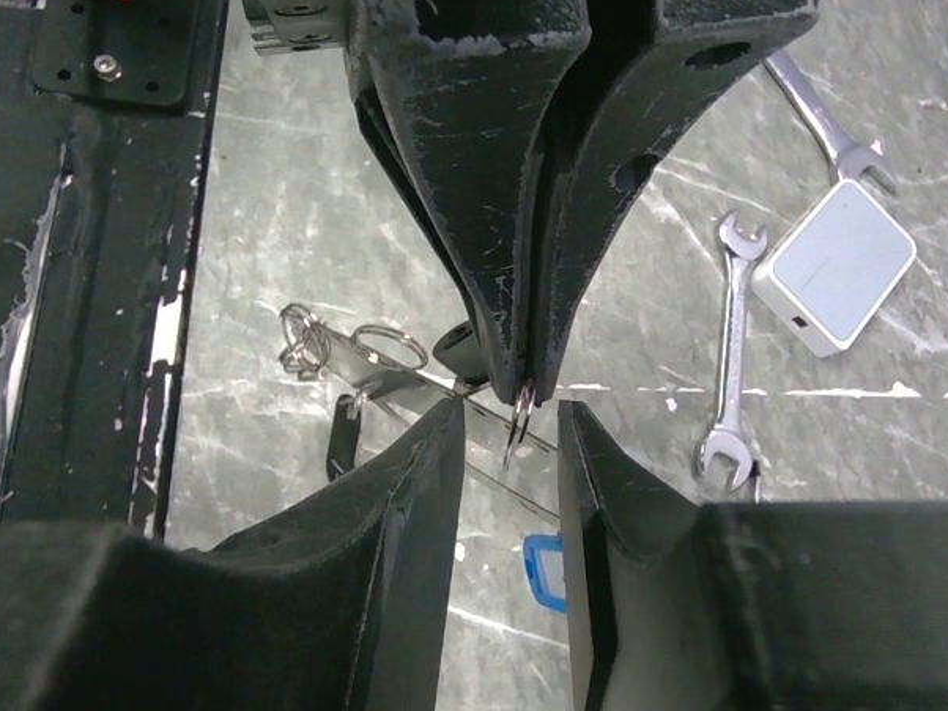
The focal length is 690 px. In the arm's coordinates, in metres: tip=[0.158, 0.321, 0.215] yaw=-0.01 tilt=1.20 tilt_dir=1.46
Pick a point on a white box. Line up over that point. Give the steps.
White box: at (835, 265)
Going straight down, the gripper lands at: (422, 493)
Error right in the image ≈ 0.243 m
Error up in the image ≈ 0.140 m
Image right, in the arm's axes = (cos(yaw), sin(yaw)) = (cos(-0.01), sin(-0.01)) = (1.000, -0.010)
Image up, in the arm's axes = (-sin(yaw), cos(yaw)) = (0.010, 1.000)
Move = error right * image right + error up * image up = 0.243 * (1.000, -0.010) + 0.140 * (0.010, 1.000) = (0.244, 0.138) m
Target = tip + move = (0.158, 0.321) + (0.244, 0.138) = (0.402, 0.459) m
Length of the move = sqrt(0.244^2 + 0.138^2) = 0.280 m
Lined up to begin with (within 0.02 m)? 0.280 >= 0.02, so no
